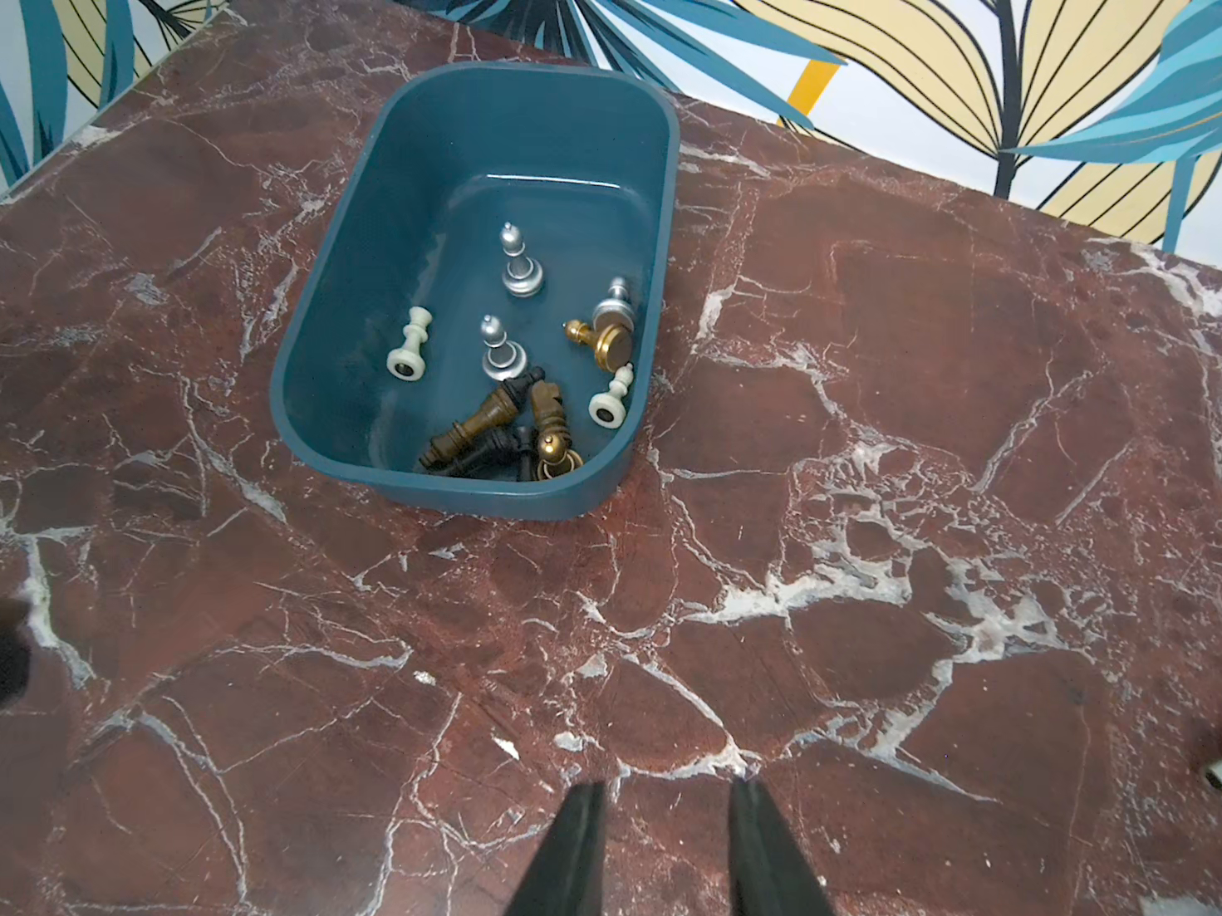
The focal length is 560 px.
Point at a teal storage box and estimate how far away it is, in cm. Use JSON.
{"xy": [537, 147], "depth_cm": 35.5}
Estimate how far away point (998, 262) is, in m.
0.353
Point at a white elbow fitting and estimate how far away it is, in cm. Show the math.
Position in the image: (404, 361)
Opposite edges: (399, 378), (430, 312)
Apparent size = √((430 - 399)² + (378 - 312)²) = 73 px
Real size ≈ 4.1 cm
Depth = focal length · real size / apparent size = 560 · 4.1 / 73 = 31.5 cm
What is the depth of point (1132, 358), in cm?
32.6
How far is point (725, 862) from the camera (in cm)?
23.6
